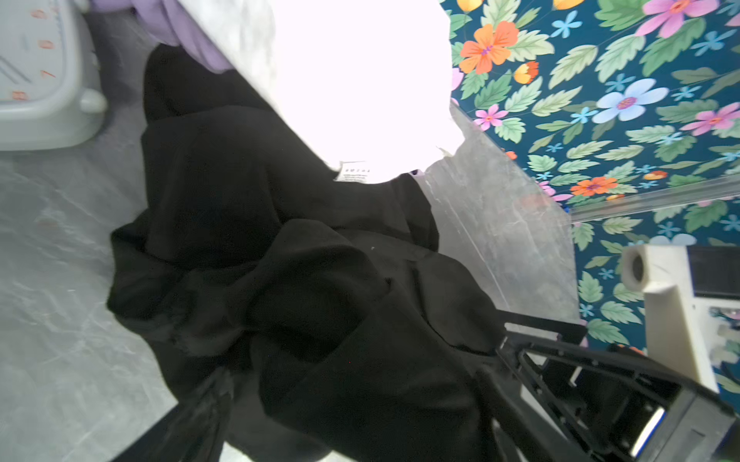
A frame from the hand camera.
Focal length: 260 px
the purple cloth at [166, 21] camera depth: 18.5 centimetres.
